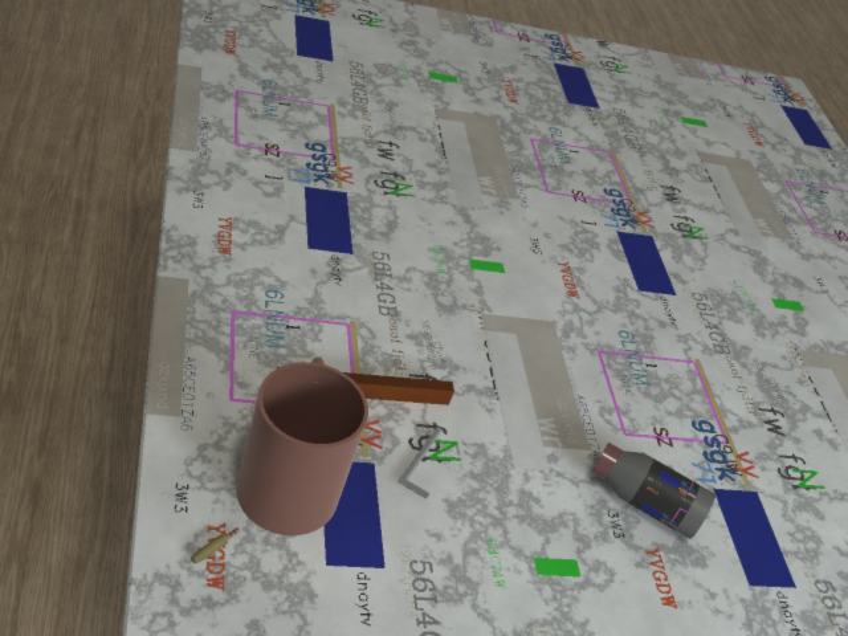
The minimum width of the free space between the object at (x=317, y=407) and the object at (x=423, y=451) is 5 cm.
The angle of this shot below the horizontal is 41°.
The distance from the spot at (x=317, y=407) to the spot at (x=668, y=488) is 30 cm.
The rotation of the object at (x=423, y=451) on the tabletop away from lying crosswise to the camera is 63°.
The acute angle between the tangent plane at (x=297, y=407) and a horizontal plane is 90°.
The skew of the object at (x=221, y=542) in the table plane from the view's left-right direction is 49°.
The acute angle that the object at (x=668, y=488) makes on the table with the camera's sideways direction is 28°.
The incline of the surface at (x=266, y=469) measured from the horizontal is 90°.
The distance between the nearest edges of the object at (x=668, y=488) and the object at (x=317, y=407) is 22 cm.
